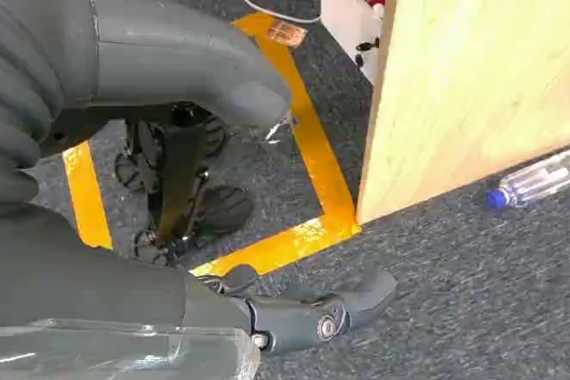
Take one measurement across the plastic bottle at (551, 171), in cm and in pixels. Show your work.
Physical size ≈ 6.2 cm
Endpoints: (546, 158), (559, 190)
Apparent size = √((559 − 546)² + (190 − 158)²) = 35 px
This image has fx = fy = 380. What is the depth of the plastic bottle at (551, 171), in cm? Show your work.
Distance from the camera = focal length × physical size / apparent size = 380 × 6.2 / 35 = 67.3 cm
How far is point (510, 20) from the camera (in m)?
0.299
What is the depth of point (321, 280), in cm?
70.8
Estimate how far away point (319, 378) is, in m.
0.646
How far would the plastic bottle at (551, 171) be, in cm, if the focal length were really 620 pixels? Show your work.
Distance from the camera = focal length × physical size / apparent size = 620 × 6.2 / 35 = 109.8 cm
